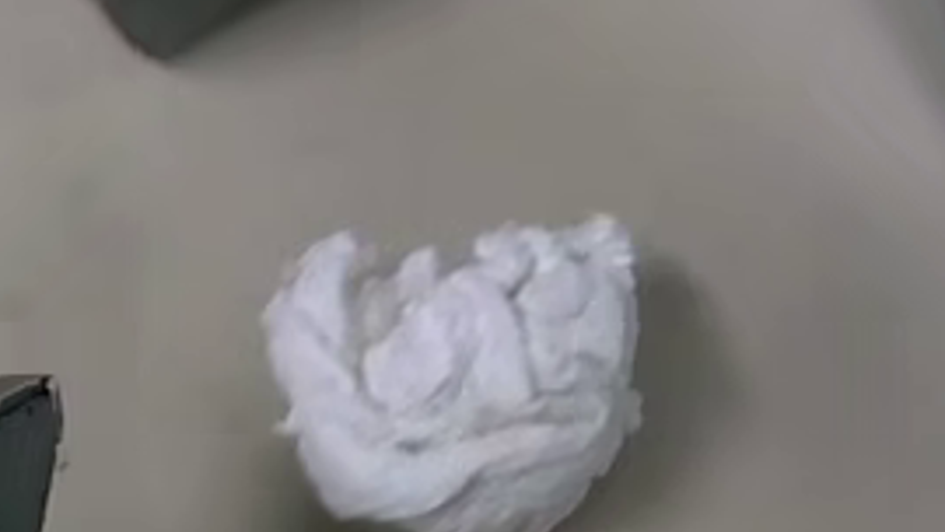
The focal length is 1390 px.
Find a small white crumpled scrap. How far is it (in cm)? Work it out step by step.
Pixel: (460, 376)
Edges: (286, 398), (635, 375)
Size in the image = √((635 − 286)² + (398 − 375)²) = 350 px
Actual size ≈ 3.1 cm
Distance from the camera = focal length × actual size ÷ size in the image = 1390 × 3.1 ÷ 350 = 12.3 cm
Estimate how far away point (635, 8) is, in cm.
16.3
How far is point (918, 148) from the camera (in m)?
0.155
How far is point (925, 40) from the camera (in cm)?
16.2
